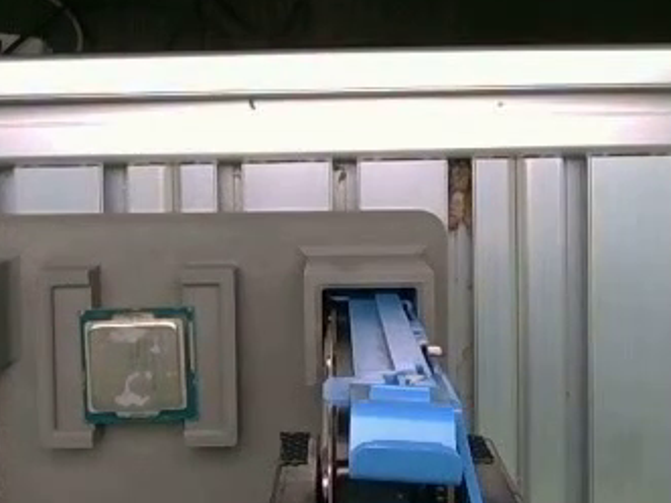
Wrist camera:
What would you say the width of the processor chip is? 3.5cm
